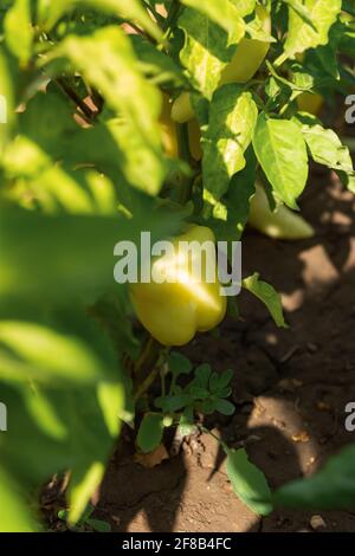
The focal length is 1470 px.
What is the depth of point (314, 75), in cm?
115.7
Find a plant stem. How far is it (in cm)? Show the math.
Location: (76, 98)
Edge pixels: (57, 78), (94, 118)
Apparent size = √((94 - 57)² + (118 - 78)²) = 54 px
Real size ≈ 4.1 cm
Depth = focal length × real size / apparent size = 1470 × 4.1 / 54 = 111.6 cm
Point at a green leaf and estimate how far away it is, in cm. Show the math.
Location: (122, 99)
Edge pixels: (92, 34), (160, 188)
Apparent size = √((160 - 92)² + (188 - 34)²) = 168 px
Real size ≈ 9.5 cm
Depth = focal length × real size / apparent size = 1470 × 9.5 / 168 = 83.1 cm
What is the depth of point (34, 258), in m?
0.707
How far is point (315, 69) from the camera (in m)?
1.171
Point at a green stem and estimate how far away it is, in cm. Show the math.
Location: (186, 159)
Edge pixels: (184, 123), (186, 202)
Apparent size = √((186 - 184)² + (202 - 123)²) = 79 px
Real size ≈ 6.4 cm
Depth = focal length × real size / apparent size = 1470 × 6.4 / 79 = 119.1 cm
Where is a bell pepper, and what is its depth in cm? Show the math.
Location: (180, 293)
Edge pixels: (165, 344), (200, 226)
Apparent size = √((200 - 165)² + (344 - 226)²) = 123 px
Real size ≈ 9.7 cm
Depth = focal length × real size / apparent size = 1470 × 9.7 / 123 = 115.9 cm
